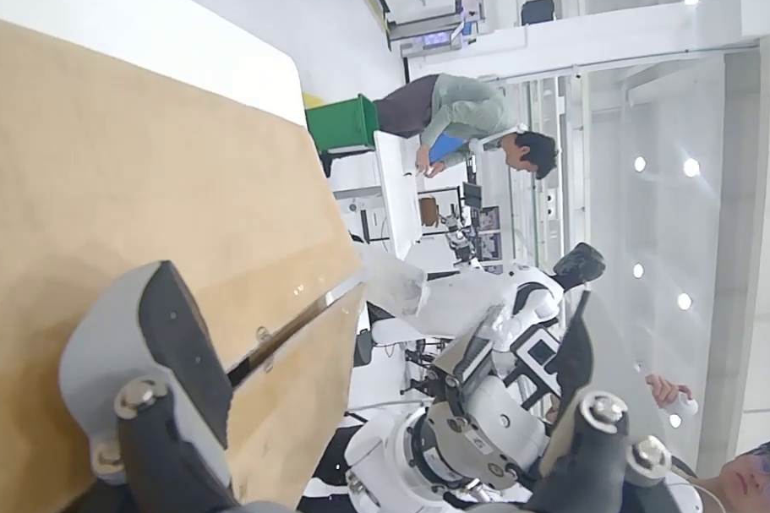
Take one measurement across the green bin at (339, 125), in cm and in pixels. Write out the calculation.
Actual size ≈ 21.9 cm
Edges: (337, 103), (349, 147)
Size in pixels = √((349 - 337)² + (147 - 103)²) = 46 px
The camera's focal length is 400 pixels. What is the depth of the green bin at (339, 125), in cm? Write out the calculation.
Depth = focal length · actual size / size in pixels = 400 · 21.9 / 46 = 190.4 cm
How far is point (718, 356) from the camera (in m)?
4.759
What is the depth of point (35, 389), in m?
0.090
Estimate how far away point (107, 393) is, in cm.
8.1
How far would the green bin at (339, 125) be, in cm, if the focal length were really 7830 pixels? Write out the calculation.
Depth = focal length · actual size / size in pixels = 7830 · 21.9 / 46 = 3727.8 cm
